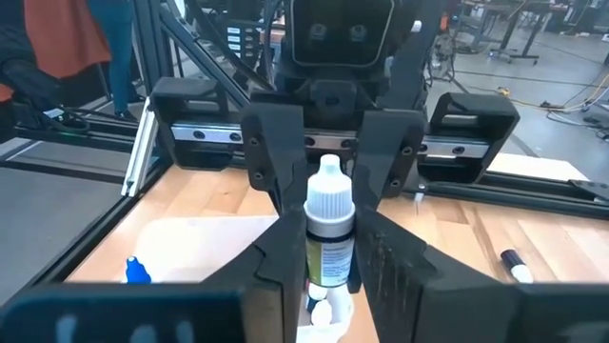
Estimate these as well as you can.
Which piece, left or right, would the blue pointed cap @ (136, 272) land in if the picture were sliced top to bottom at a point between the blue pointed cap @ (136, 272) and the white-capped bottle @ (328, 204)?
Left

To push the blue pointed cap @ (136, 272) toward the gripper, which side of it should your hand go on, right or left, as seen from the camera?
Left

